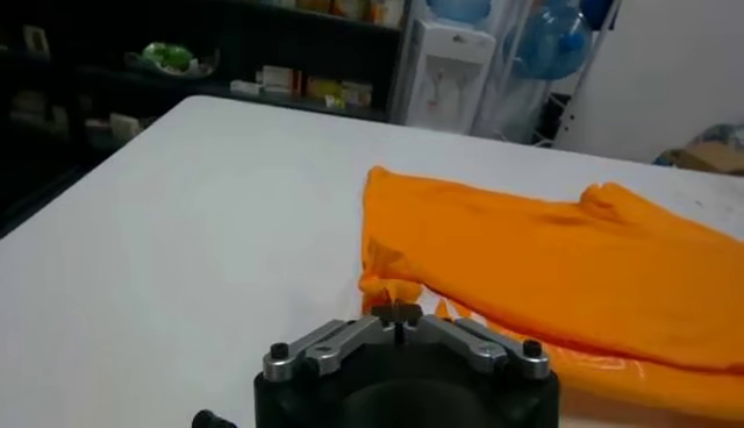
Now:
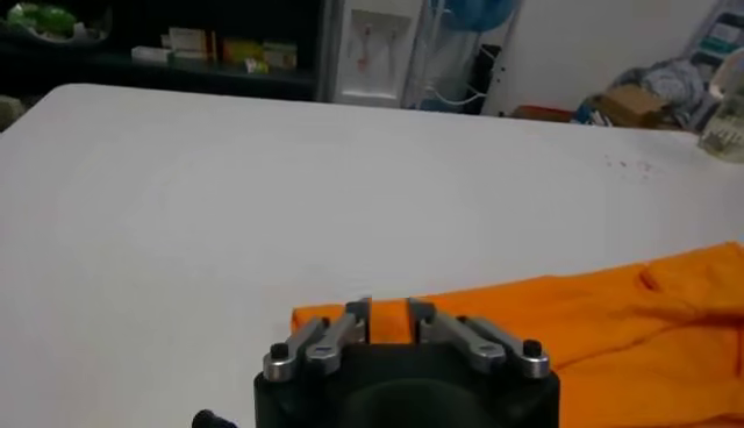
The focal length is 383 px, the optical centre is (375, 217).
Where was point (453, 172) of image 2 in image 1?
[519, 193]
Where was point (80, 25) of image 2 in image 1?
[195, 60]
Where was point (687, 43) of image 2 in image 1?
out of view
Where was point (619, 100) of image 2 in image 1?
[700, 156]
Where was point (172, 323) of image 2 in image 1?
[270, 275]
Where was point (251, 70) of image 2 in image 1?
[329, 105]
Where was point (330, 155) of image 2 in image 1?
[405, 167]
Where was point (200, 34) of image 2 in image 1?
[288, 72]
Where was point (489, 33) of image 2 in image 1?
[559, 82]
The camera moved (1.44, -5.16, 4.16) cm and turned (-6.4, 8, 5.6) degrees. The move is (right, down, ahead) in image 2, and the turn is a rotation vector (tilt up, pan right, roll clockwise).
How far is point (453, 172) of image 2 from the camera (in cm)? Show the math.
In image 1: (519, 193)
Lens distortion: small
With the camera's turn undone = (519, 193) rotated by (6.4, -8, -5.6) degrees = (457, 140)
Parallax in y = 140 - 172 = -32 px
Pixels from centre = 140 - 217 = -77 px
Depth = (focal length * move down - pixels from centre * move ahead) / parallax = (383 * (-5.16) - (-77) * 4.16) / (-32) = (-1976.28 - (-320.32)) / (-32) = -1655.96 / (-32) = 51.7 cm
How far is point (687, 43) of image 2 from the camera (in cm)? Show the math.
In image 1: out of view, so can't triangulate
Estimated depth ~ 216.5 cm
